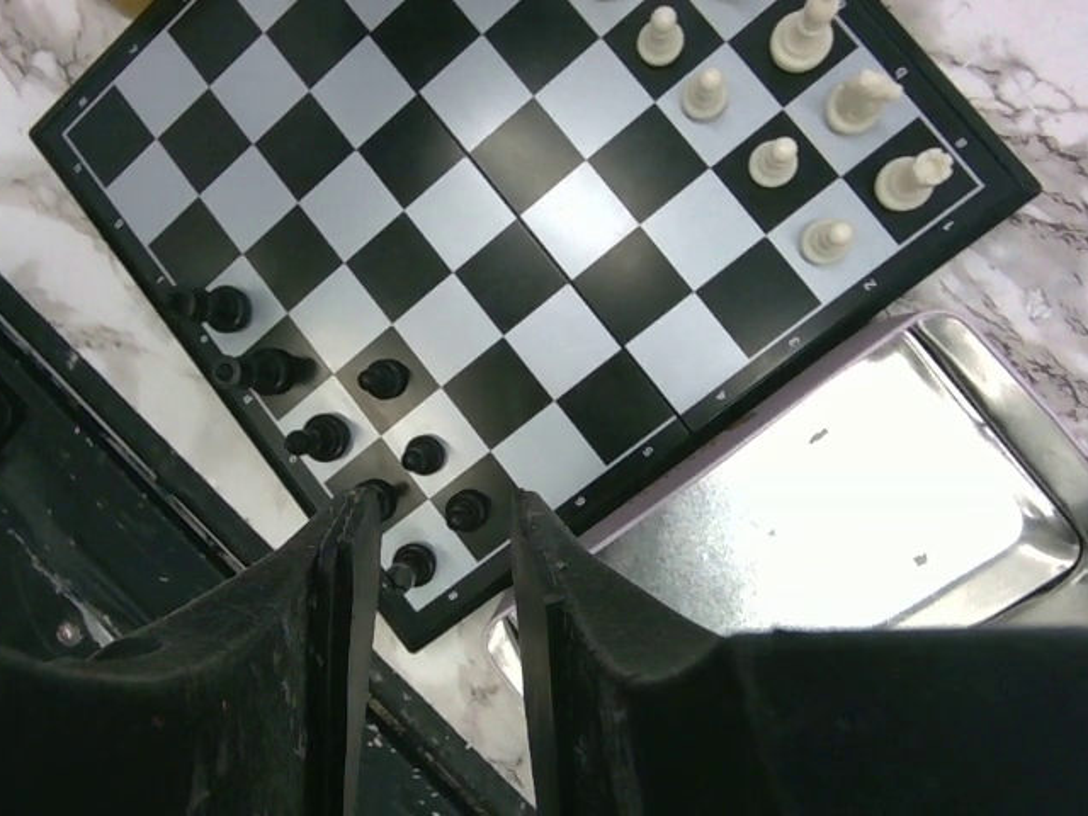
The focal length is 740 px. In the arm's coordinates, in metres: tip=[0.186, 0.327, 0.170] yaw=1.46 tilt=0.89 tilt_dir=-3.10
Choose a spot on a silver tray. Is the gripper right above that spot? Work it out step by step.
Silver tray: pixel (896, 502)
Where the gripper would land: (524, 461)
Error right in the image ≈ 0.136 m
Error up in the image ≈ -0.015 m
Image right, in the arm's axes = (cos(yaw), sin(yaw)) = (cos(1.46), sin(1.46)) = (0.111, 0.994)
Image up, in the arm's axes = (-sin(yaw), cos(yaw)) = (-0.994, 0.111)
Move = error right × image right + error up × image up = 0.136 × (0.111, 0.994) + (-0.015) × (-0.994, 0.111) = (0.030, 0.134) m
Target = tip + move = (0.186, 0.327) + (0.030, 0.134) = (0.216, 0.461) m
Distance to move = √(0.030² + 0.134²) = 0.137 m
Lined up (within 0.02 m)? 0.137 ≥ 0.02, so no
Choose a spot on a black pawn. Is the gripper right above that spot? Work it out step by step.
Black pawn: pixel (466, 510)
Where the gripper would land: (524, 461)
Error right in the image ≈ -0.022 m
Error up in the image ≈ -0.019 m
Image right, in the arm's axes = (cos(yaw), sin(yaw)) = (cos(1.46), sin(1.46)) = (0.111, 0.994)
Image up, in the arm's axes = (-sin(yaw), cos(yaw)) = (-0.994, 0.111)
Move = error right × image right + error up × image up = -0.022 × (0.111, 0.994) + (-0.019) × (-0.994, 0.111) = (0.016, -0.024) m
Target = tip + move = (0.186, 0.327) + (0.016, -0.024) = (0.202, 0.303) m
Distance to move = √(0.016² + (-0.024)²) = 0.029 m
Lined up (within 0.02 m)? 0.029 ≥ 0.02, so no
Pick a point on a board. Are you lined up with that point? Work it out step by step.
Board: pixel (417, 165)
Where the gripper would land: (524, 461)
Error right in the image ≈ -0.040 m
Error up in the image ≈ 0.115 m
Image right, in the arm's axes = (cos(yaw), sin(yaw)) = (cos(1.46), sin(1.46)) = (0.111, 0.994)
Image up, in the arm's axes = (-sin(yaw), cos(yaw)) = (-0.994, 0.111)
Move = error right × image right + error up × image up = -0.040 × (0.111, 0.994) + 0.115 × (-0.994, 0.111) = (-0.119, -0.027) m
Target = tip + move = (0.186, 0.327) + (-0.119, -0.027) = (0.067, 0.300) m
Distance to move = √((-0.119)² + (-0.027)²) = 0.122 m
Lined up (within 0.02 m)? 0.122 ≥ 0.02, so no
